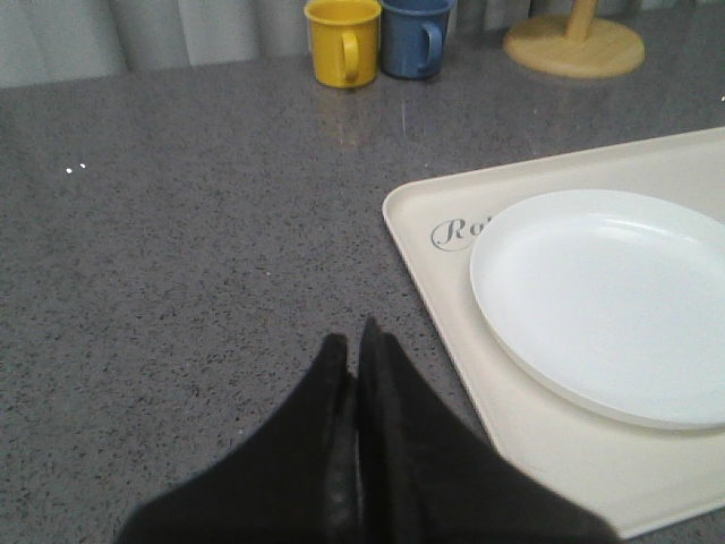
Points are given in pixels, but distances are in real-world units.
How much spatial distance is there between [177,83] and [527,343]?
1.535ft

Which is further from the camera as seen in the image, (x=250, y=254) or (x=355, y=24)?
(x=355, y=24)

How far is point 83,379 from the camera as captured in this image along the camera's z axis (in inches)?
12.03

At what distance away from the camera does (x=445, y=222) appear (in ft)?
1.322

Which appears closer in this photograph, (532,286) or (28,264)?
(532,286)

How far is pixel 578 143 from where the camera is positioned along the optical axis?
491 mm

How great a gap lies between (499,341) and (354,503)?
0.791ft

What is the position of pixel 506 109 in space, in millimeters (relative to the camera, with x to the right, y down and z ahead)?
(139, -134, 542)

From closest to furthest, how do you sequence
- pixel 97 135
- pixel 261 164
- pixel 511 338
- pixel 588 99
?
pixel 511 338, pixel 261 164, pixel 97 135, pixel 588 99

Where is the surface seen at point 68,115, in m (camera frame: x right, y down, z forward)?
(-0.287, -0.128, 0.544)

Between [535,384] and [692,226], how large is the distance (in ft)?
0.549

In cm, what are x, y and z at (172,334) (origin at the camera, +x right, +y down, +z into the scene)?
(-11.2, 5.2, 32.8)

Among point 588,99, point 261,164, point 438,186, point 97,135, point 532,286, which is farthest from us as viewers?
point 588,99

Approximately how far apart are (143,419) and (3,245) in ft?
0.655

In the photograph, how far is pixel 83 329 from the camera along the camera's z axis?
33.3cm

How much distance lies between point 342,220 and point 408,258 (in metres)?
0.074

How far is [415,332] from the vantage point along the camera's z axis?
32.8cm

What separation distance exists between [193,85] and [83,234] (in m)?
0.250

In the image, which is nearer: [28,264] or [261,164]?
[28,264]

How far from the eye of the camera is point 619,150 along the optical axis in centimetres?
45.7

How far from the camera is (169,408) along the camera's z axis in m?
0.291

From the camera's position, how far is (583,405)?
0.276 meters

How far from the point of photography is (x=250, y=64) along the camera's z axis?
2.078 feet
